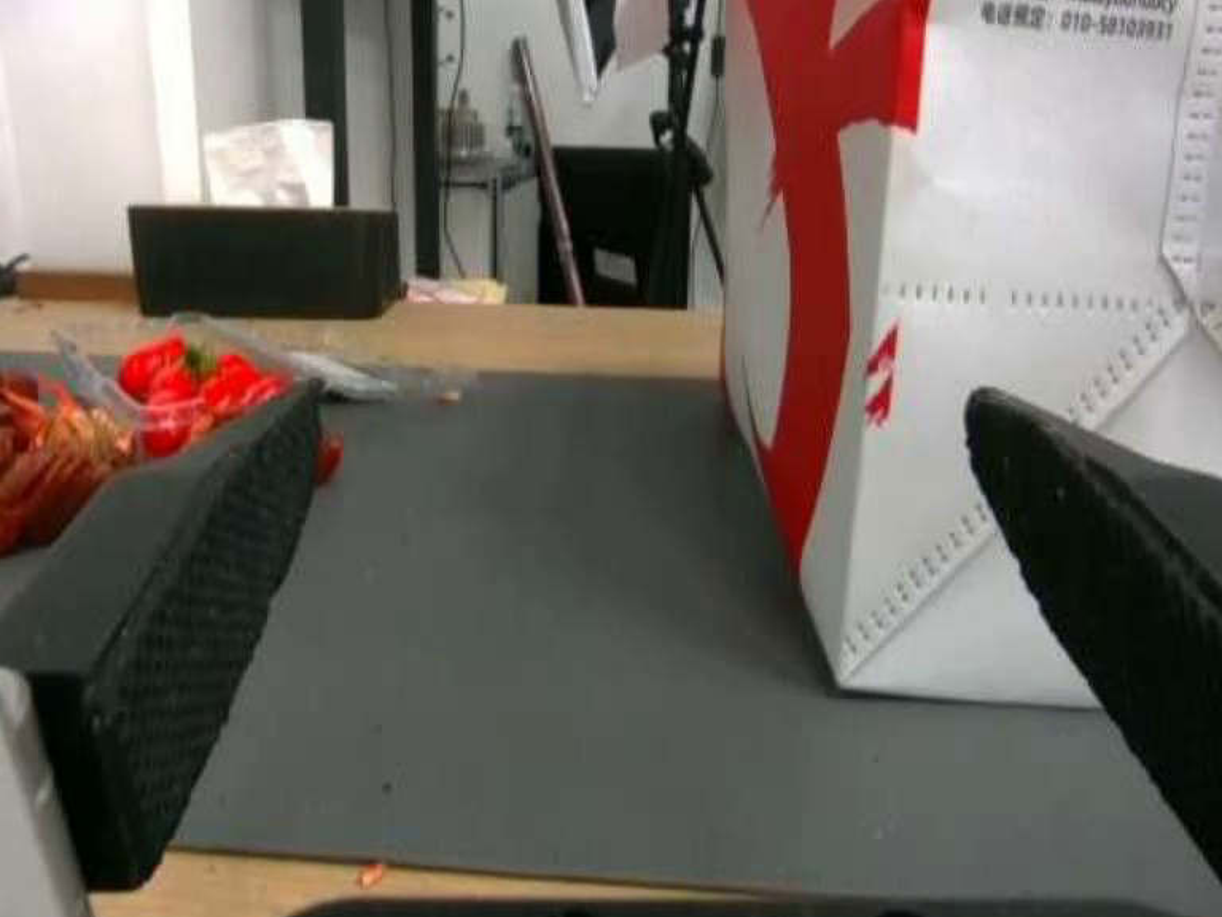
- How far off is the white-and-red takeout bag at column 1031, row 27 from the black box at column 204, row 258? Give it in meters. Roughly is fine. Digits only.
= 0.72
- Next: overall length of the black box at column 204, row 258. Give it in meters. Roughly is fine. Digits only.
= 0.25
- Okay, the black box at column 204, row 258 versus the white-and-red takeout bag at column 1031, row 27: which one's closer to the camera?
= white-and-red takeout bag
